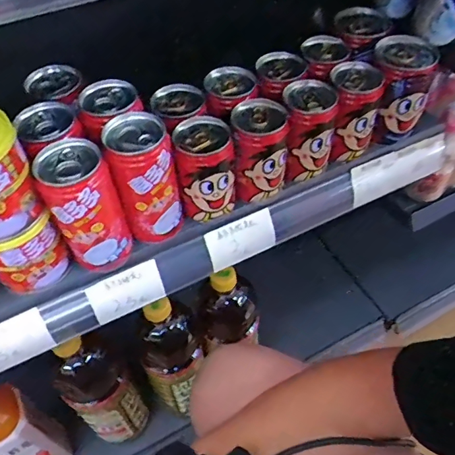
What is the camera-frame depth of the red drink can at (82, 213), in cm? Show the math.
Edges: (53, 142), (117, 269)
Physical size across the line of sight ~ 11.5 cm
Size in the image = sqrt((117 - 53)**2 + (269 - 142)**2) = 142 px
Focal length ~ 450 px
Depth = focal length * physical size / size in the image = 450 * 11.5 / 142 = 36.4 cm
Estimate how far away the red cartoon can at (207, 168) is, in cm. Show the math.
Edges: (196, 116), (212, 219)
Physical size across the line of sight ~ 9.2 cm
Size in the image = sqrt((212 - 196)**2 + (219 - 116)**2) = 104 px
Depth = focal length * physical size / size in the image = 450 * 9.2 / 104 = 39.8 cm
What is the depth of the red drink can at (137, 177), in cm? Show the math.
Edges: (125, 113), (169, 238)
Physical size across the line of sight ~ 11.2 cm
Size in the image = sqrt((169 - 125)**2 + (238 - 113)**2) = 133 px
Depth = focal length * physical size / size in the image = 450 * 11.2 / 133 = 37.9 cm
